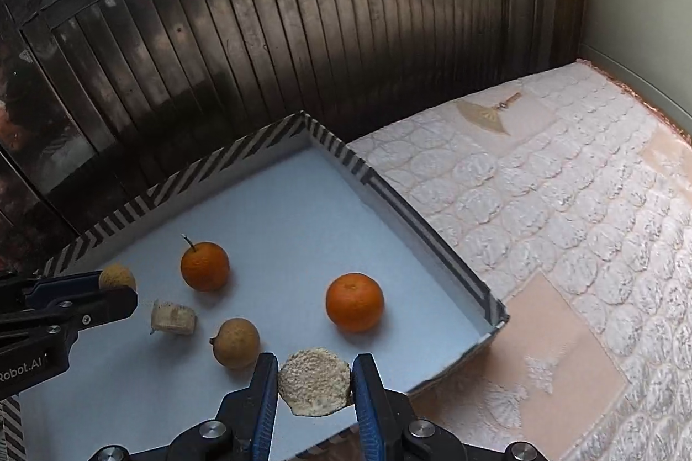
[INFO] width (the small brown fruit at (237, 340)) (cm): 3
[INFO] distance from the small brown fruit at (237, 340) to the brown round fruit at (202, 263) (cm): 6
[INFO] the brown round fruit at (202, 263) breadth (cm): 3
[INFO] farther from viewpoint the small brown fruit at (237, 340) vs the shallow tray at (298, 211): shallow tray
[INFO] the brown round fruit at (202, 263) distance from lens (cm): 20
